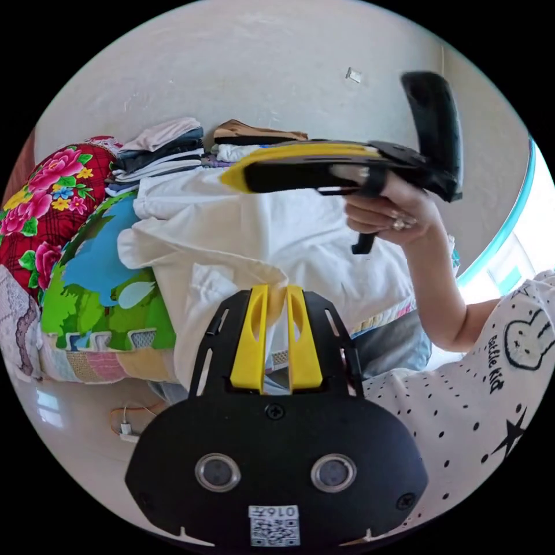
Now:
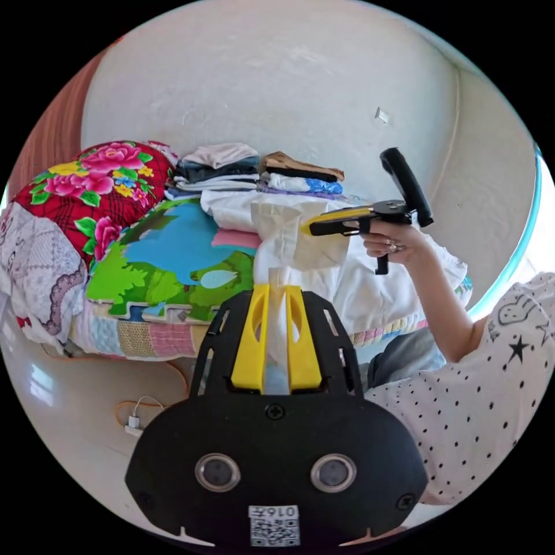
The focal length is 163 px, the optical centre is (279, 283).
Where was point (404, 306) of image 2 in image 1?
[377, 300]
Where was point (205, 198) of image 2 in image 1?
[143, 187]
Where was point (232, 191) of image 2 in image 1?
[174, 172]
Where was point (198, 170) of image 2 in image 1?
[135, 158]
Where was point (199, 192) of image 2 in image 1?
[138, 181]
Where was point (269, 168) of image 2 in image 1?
[217, 139]
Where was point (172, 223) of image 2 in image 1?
[106, 226]
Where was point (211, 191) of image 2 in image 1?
[150, 177]
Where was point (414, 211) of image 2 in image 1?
moved
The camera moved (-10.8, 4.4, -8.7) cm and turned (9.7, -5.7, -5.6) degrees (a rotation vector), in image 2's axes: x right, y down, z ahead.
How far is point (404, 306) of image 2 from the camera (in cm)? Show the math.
In image 1: (377, 300)
Lens distortion: too large to triangulate
Estimated depth ~ 35.4 cm
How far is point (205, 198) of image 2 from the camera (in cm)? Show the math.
In image 1: (143, 187)
Lens distortion: too large to triangulate
Estimated depth ~ 61.4 cm
